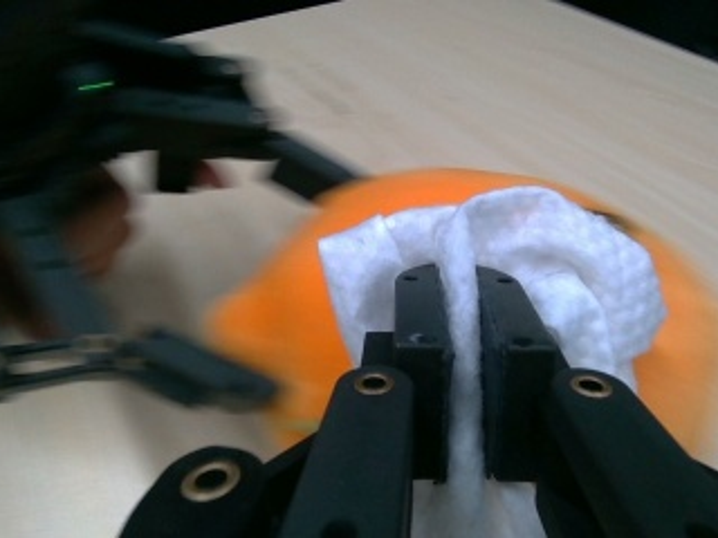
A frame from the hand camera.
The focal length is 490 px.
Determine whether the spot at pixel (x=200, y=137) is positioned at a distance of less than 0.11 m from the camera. No.
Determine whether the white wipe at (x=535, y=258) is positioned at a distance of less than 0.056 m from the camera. No.
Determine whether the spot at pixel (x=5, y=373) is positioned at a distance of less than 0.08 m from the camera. No.
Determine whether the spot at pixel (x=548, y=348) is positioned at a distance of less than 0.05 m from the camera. No.
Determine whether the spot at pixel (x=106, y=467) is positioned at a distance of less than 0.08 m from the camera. No.
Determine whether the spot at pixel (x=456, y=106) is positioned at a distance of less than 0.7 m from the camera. Yes.
